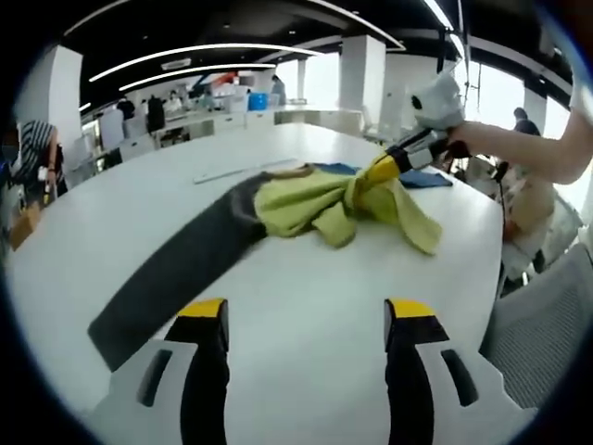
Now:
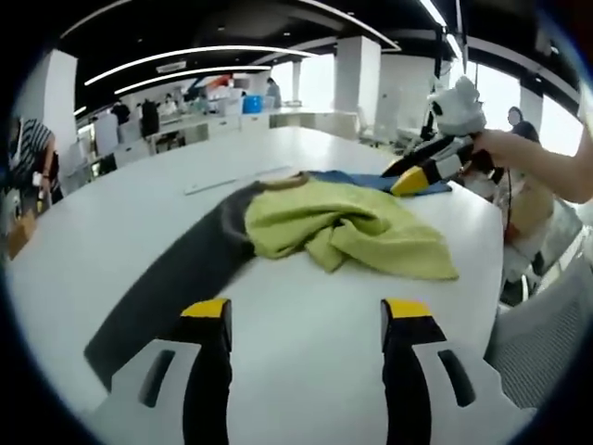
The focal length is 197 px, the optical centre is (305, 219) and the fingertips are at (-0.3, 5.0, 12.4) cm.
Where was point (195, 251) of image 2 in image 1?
[206, 233]
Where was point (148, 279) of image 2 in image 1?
[158, 259]
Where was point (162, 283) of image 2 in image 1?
[173, 262]
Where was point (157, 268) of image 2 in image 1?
[168, 248]
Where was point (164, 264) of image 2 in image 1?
[175, 245]
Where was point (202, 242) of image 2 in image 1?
[213, 225]
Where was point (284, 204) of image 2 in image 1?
[291, 190]
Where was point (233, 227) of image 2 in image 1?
[243, 211]
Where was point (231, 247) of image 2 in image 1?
[241, 230]
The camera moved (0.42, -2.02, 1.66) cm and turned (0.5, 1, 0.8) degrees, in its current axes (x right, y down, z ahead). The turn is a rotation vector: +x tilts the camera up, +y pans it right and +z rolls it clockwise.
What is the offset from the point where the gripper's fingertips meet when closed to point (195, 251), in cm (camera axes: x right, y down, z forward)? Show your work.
In image 1: (206, 233)
Lens distortion: too large to triangulate
Depth by eye ≈ 23.9 cm
Right of the camera ≈ -15.2 cm
Down from the camera ≈ 4.4 cm
Offset = (right, down, depth) - fingertips = (-15.2, 4.4, 23.9) - (-0.3, 5.0, 12.4) = (-14.9, -0.6, 11.5) cm
Between the fingers? no
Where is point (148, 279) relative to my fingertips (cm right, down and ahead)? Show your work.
In image 1: (158, 259)
Lens distortion: too large to triangulate
Depth by eye ≈ 19.3 cm
Right of the camera ≈ -21.0 cm
Down from the camera ≈ 8.1 cm
Offset = (right, down, depth) - fingertips = (-21.0, 8.1, 19.3) - (-0.3, 5.0, 12.4) = (-20.7, 3.1, 6.9) cm
Between the fingers? no
